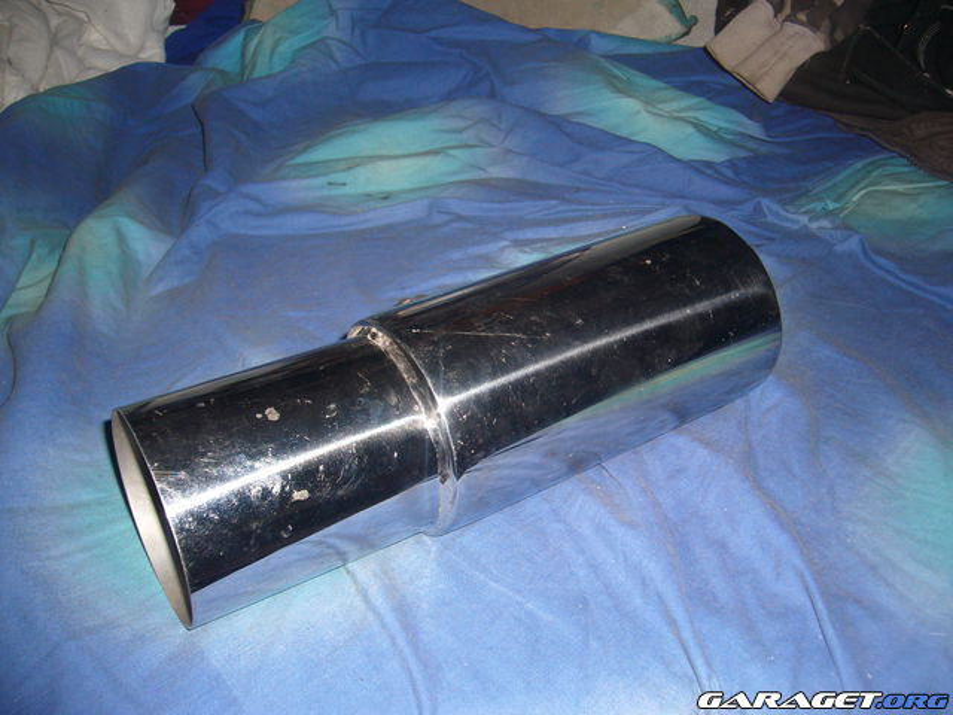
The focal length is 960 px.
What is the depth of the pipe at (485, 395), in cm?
50.6
